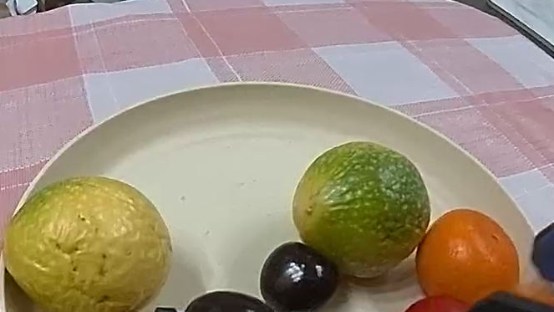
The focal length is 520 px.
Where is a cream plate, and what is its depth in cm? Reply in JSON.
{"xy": [221, 156], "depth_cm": 22.9}
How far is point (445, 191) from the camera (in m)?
0.214
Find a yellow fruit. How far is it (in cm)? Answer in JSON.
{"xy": [86, 247], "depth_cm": 13.7}
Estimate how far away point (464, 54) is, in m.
0.354
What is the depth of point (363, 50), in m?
0.338
